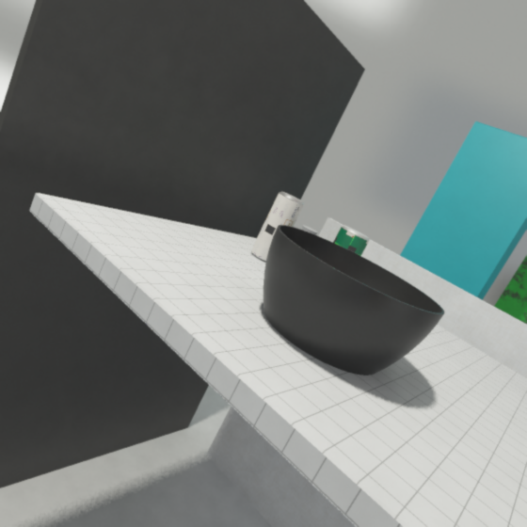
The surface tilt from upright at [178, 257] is 90 degrees.
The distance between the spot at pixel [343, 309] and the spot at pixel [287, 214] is 38.7 cm.
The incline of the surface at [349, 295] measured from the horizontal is 84 degrees.
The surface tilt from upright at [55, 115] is 0 degrees.
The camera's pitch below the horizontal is 13 degrees.
